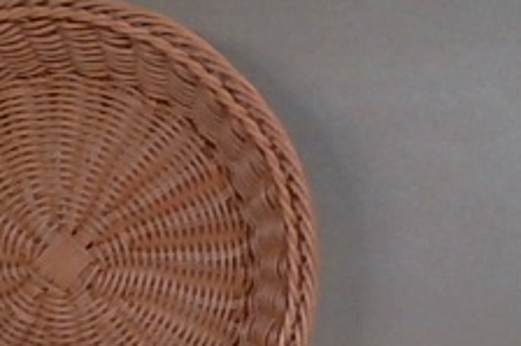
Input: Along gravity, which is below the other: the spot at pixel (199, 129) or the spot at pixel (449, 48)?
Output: spot at pixel (449, 48)
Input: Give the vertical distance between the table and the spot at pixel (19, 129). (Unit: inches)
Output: 0.6
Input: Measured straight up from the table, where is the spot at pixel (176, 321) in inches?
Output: 0.7
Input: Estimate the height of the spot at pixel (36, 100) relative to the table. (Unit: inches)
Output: 0.7
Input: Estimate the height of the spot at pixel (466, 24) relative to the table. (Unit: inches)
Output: 0.0
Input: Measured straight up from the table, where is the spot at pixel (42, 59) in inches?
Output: 1.1
